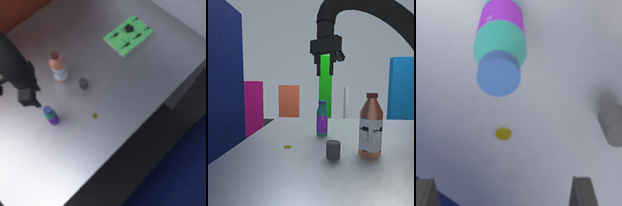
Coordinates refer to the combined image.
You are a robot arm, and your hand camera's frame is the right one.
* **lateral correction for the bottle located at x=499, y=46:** 0.6 centimetres left.
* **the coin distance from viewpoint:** 39.4 centimetres.
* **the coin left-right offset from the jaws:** 1.3 centimetres left.
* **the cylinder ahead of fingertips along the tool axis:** 19.2 centimetres.
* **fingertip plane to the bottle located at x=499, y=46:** 11.3 centimetres.
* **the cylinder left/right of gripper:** Right.
